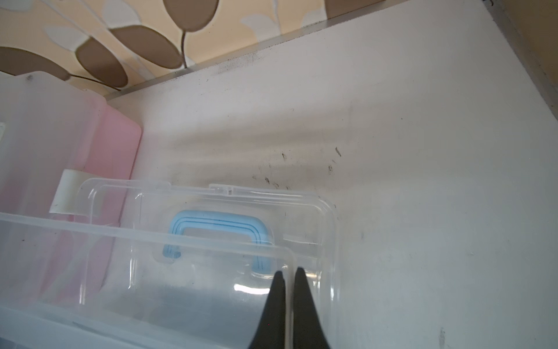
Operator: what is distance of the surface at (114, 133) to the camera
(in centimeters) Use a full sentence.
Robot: The surface at (114, 133) lies at roughly 29.0 cm from the camera.
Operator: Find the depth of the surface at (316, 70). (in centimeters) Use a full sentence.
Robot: From the lens, the surface at (316, 70) is about 29.4 cm away.
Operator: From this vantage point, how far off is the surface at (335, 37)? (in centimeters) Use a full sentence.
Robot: The surface at (335, 37) has a depth from the camera of 30.6 cm.
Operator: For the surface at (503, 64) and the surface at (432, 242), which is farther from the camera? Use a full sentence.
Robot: Comparing how far the surface at (503, 64) and the surface at (432, 242) are from the camera, the farther is the surface at (503, 64).
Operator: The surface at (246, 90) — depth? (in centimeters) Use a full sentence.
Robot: The surface at (246, 90) has a depth from the camera of 31.4 cm.
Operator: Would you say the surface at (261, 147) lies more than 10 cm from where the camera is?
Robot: Yes
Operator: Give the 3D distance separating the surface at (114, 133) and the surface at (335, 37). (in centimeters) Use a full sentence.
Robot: Measured point to point, the surface at (114, 133) and the surface at (335, 37) are 36.3 cm apart.
